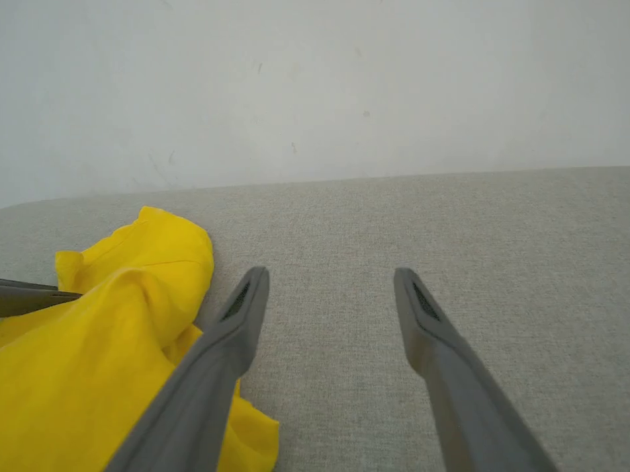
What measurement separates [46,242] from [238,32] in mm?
360

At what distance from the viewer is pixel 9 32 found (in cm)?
49.0

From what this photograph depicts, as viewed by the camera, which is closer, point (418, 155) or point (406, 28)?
point (406, 28)

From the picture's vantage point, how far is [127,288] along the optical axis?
165 mm

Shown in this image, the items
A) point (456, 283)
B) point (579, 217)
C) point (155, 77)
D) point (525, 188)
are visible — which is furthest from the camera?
point (155, 77)

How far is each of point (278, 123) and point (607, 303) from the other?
47.5 cm

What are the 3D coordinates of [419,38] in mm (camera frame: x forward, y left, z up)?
(433, -142, 270)

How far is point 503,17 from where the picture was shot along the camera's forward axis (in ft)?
1.322

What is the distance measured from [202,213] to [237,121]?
0.760 feet

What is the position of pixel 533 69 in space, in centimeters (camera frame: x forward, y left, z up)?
(43.6, -30.9, 23.6)

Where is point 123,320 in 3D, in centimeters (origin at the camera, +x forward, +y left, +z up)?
(15.8, 9.1, -4.0)

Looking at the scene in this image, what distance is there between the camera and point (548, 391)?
0.167 m

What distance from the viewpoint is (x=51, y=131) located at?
0.592 metres

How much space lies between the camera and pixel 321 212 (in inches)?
13.58

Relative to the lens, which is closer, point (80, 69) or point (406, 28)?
point (406, 28)

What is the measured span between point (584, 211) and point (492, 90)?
0.253 m

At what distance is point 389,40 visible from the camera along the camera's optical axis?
0.438 meters

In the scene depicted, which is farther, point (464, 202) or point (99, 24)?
point (99, 24)

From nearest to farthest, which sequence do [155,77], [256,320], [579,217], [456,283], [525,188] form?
[256,320], [456,283], [579,217], [525,188], [155,77]

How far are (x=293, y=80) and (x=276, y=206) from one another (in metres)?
0.233

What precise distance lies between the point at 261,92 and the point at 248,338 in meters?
0.491

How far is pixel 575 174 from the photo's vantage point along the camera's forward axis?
0.374 m

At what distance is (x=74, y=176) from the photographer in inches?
25.55
